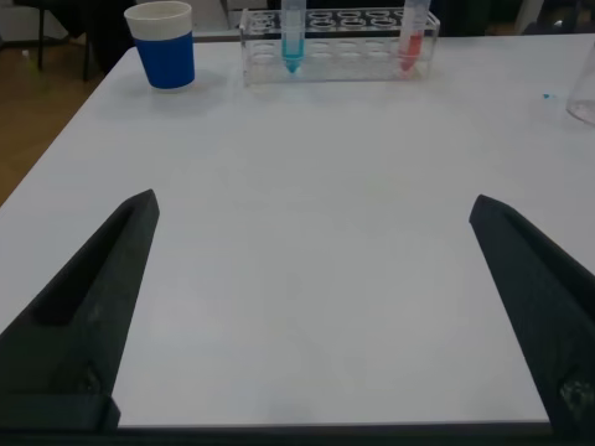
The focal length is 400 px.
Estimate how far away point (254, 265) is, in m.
0.29
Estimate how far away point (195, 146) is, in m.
0.41
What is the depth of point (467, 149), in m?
0.40
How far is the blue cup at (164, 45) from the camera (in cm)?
45.8
